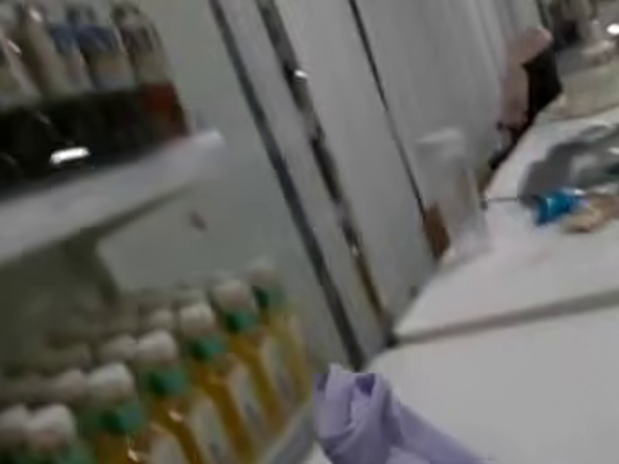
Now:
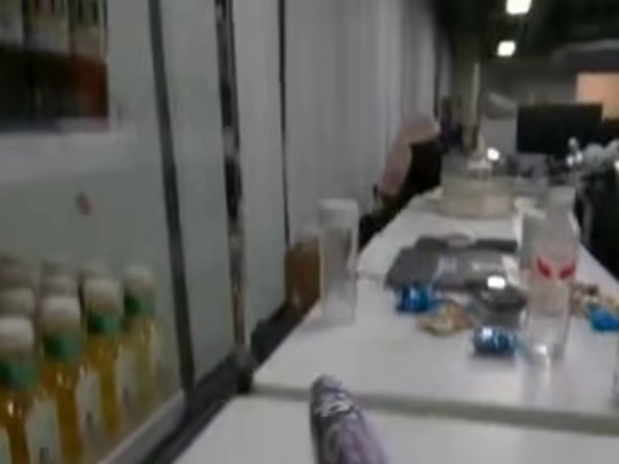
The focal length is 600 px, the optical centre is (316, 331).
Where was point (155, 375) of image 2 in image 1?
[304, 356]
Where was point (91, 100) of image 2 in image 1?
[169, 120]
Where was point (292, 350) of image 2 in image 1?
[432, 295]
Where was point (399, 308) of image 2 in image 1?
[539, 221]
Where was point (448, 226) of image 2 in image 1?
[581, 125]
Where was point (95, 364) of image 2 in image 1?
[242, 358]
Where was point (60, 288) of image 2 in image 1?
[192, 298]
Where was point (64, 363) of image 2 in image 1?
[211, 363]
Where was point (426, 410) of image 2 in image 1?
[590, 308]
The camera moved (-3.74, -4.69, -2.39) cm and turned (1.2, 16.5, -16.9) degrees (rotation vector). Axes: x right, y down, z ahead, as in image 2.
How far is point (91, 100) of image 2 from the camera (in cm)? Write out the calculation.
Same point in image 1: (169, 120)
Lens distortion: small
Without the rotation = (169, 120) rotated by (-1.2, -16.5, 16.9) degrees = (48, 49)
Parallax in y = 49 - 100 = -51 px
Pixels from centre = 49 - 331 = -282 px
Depth = (focal length * move down - pixels from centre * move ahead) / parallax = (600 * (-4.69) - (-282) * (-2.39)) / (-51) = (-2814 - 673.98) / (-51) = -3487.98 / (-51) = 68.4 cm
